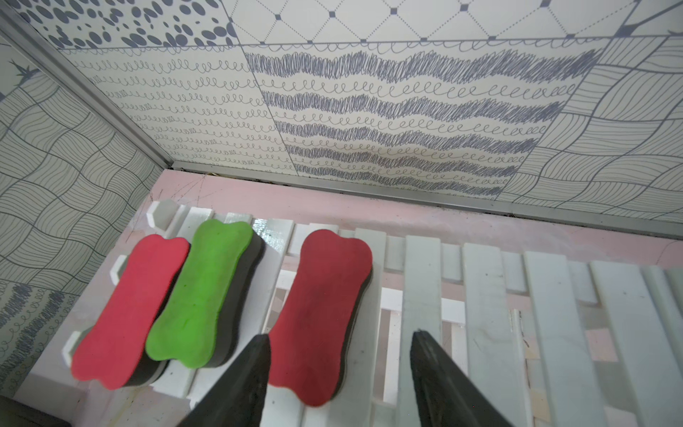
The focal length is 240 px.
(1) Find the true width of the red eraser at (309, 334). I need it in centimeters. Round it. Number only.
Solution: 3
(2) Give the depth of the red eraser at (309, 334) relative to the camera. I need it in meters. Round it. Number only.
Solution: 0.11
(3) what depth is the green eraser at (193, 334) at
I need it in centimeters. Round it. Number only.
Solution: 11
